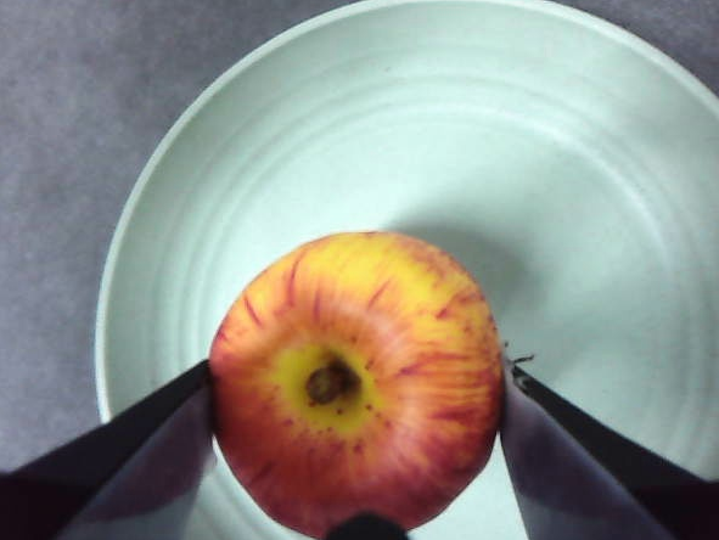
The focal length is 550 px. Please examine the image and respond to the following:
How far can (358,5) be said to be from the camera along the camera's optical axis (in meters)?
0.16

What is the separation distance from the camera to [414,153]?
0.18 m

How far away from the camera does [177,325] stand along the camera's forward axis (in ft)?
0.59

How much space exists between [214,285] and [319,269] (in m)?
0.09

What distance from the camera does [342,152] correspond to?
0.18 metres

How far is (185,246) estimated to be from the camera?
0.587 ft

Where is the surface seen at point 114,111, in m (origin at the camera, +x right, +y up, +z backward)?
(-0.090, 0.059, -0.204)

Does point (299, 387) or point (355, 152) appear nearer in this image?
point (299, 387)

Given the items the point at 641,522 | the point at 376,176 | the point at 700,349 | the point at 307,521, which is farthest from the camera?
the point at 376,176

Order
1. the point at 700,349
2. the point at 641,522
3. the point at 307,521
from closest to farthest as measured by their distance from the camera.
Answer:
the point at 641,522 → the point at 307,521 → the point at 700,349

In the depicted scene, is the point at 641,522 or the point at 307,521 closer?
the point at 641,522

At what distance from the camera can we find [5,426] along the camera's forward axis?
20.7 centimetres

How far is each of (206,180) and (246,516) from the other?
108 mm

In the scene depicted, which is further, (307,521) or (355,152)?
(355,152)

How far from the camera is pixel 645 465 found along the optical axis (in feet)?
0.28

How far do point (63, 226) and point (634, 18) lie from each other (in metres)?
0.21

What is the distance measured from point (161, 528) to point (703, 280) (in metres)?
0.15

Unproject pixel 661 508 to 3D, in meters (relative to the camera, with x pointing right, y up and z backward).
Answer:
(0.036, -0.028, -0.065)

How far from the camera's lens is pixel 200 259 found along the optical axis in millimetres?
181

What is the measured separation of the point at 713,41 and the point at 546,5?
5.7 centimetres

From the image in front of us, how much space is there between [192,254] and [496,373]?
0.369 ft

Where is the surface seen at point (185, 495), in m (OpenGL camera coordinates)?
(-0.030, -0.039, -0.096)

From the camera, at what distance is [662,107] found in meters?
0.15
